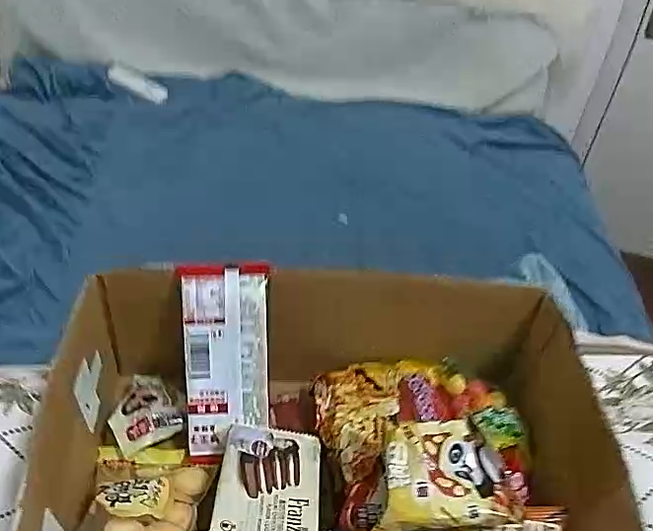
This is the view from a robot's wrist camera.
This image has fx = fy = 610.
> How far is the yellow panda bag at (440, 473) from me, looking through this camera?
approx. 33.8 centimeters
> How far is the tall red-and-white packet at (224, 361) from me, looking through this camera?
approx. 39.9 centimeters
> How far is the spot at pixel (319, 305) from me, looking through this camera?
approx. 42.8 centimeters
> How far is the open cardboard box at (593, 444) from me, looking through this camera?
approx. 35.2 centimeters
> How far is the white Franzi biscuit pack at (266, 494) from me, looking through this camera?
approx. 33.7 centimeters
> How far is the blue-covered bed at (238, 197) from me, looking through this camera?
approx. 118.3 centimeters
